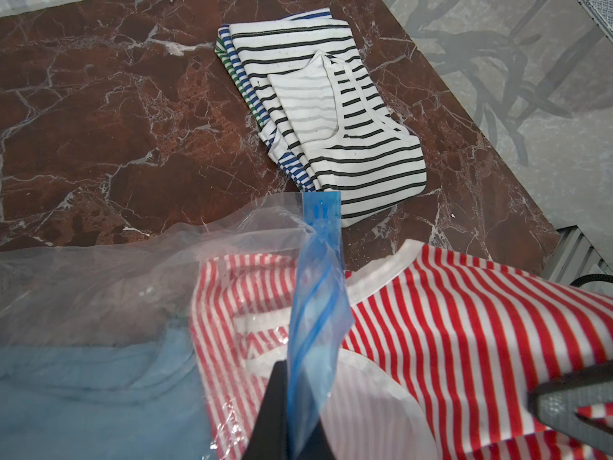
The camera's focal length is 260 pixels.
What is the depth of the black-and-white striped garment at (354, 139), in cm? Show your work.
Real size ≈ 24.2 cm
Opposite edges: (314, 55), (387, 207)
Size in pixels = √((387 - 314)² + (207 - 55)²) = 169 px
Depth = focal length · real size / size in pixels = 260 · 24.2 / 169 = 37.2 cm
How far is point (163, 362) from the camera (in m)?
0.23
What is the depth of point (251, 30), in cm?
35.3
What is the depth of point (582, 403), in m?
0.12
